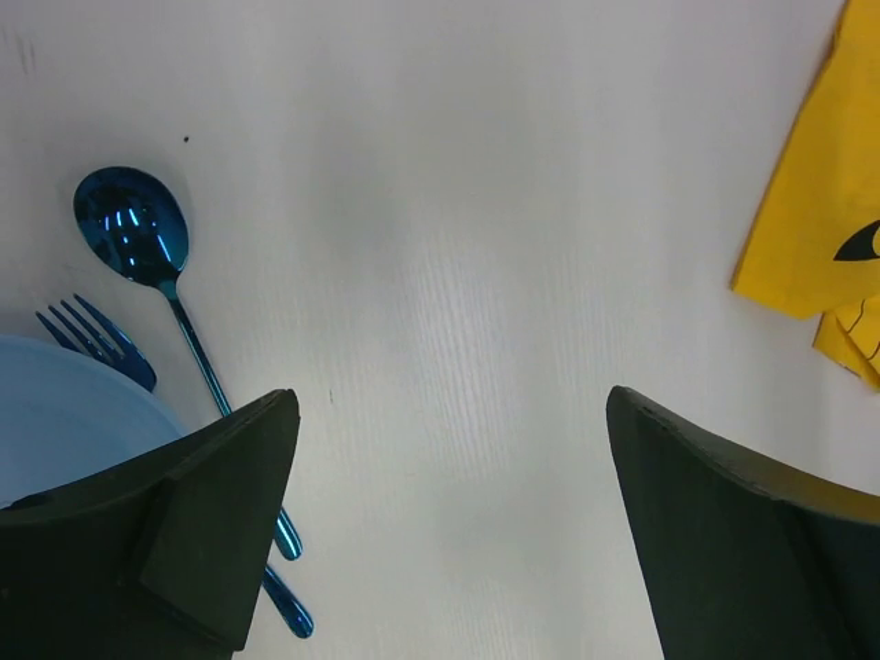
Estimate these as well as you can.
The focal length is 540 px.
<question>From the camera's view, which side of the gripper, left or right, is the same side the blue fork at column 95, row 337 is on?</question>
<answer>left</answer>
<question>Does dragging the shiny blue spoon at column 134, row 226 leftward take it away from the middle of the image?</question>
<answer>yes</answer>
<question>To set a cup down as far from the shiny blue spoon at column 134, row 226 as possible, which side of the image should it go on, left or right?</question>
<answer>right</answer>
